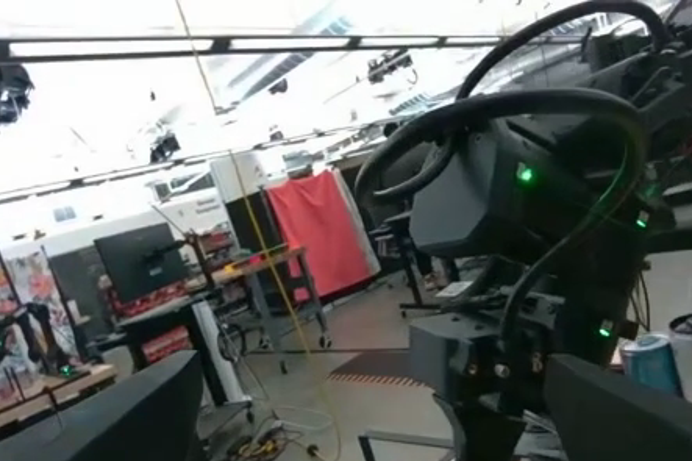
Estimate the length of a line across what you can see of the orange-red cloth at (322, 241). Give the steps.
Physical span ~ 128.6 cm
Edge pixels: (298, 179), (341, 288)
Apparent span = sqrt((341 - 298)**2 + (288 - 179)**2) = 117 px
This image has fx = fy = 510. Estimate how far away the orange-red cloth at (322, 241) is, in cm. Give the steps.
Distance from the camera = focal length * physical span / apparent span = 510 * 128.6 / 117 = 560.6 cm
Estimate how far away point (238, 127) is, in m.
5.28
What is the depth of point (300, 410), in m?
3.45
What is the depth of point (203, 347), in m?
3.60
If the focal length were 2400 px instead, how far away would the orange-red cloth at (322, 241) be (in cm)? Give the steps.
Distance from the camera = focal length * physical span / apparent span = 2400 * 128.6 / 117 = 2637.9 cm
